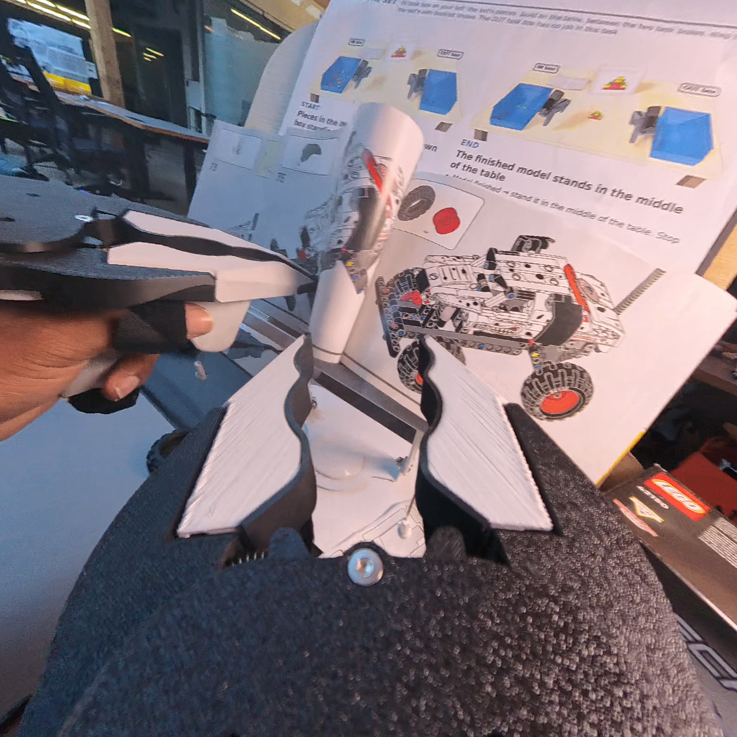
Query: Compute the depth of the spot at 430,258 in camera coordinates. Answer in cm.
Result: ~17.3 cm
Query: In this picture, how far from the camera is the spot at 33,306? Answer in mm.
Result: ~123 mm
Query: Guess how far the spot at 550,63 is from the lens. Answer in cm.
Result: ~17.4 cm
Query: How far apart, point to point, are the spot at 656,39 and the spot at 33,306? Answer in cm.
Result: ~31.8 cm
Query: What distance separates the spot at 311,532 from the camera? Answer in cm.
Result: ~27.3 cm
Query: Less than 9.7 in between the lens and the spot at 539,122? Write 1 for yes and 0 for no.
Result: 1
